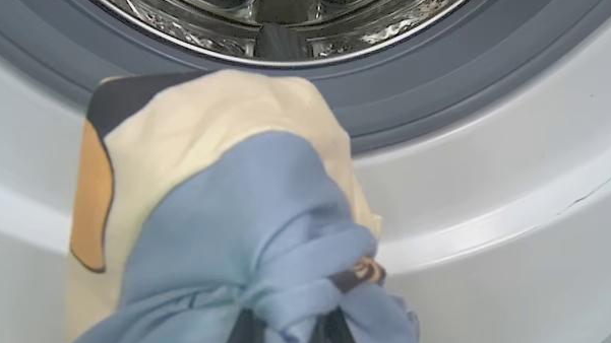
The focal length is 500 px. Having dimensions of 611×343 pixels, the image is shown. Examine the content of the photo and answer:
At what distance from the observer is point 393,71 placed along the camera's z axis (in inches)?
9.79

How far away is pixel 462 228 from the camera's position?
0.280 metres

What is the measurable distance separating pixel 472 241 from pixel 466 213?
0.63 inches

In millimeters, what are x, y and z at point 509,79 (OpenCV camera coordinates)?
(93, -41, 232)

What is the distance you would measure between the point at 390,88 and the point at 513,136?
0.069 m

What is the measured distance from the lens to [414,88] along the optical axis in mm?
232

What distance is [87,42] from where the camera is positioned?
0.220 metres

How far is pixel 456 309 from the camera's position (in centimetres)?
32.0

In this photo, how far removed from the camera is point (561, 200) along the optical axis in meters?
0.266

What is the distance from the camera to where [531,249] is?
0.931 ft

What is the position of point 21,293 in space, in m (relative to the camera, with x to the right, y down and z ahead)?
(-0.160, 0.069, 0.275)

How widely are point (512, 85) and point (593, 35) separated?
38 mm

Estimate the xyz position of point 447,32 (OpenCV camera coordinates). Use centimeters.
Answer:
(6.9, -6.6, 24.9)

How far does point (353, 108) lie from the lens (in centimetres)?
23.7

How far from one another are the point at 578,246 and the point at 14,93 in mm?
301

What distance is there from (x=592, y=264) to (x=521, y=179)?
86 millimetres

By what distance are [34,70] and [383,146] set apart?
0.160m

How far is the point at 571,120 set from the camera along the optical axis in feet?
0.815
